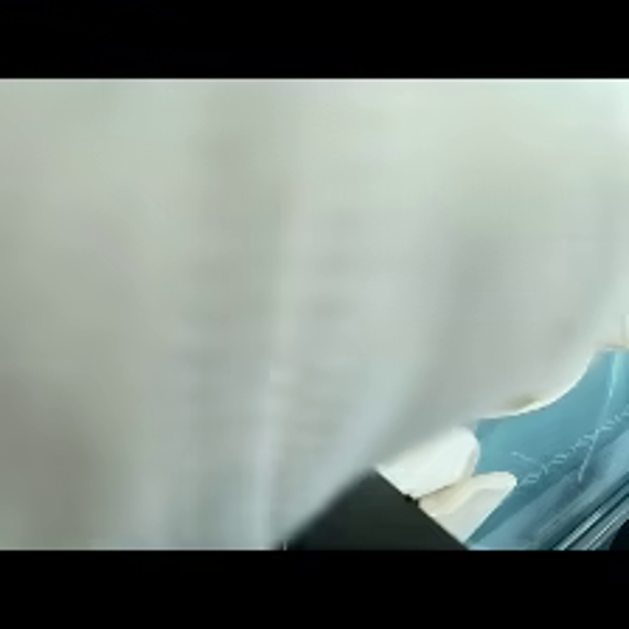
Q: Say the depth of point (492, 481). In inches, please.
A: 13.5 in
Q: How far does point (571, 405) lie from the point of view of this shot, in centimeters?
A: 38.9 cm
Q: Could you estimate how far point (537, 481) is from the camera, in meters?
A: 0.384 m
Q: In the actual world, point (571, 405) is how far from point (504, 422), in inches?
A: 3.0 in
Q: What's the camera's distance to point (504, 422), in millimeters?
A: 336 mm
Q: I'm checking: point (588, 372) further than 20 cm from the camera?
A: yes
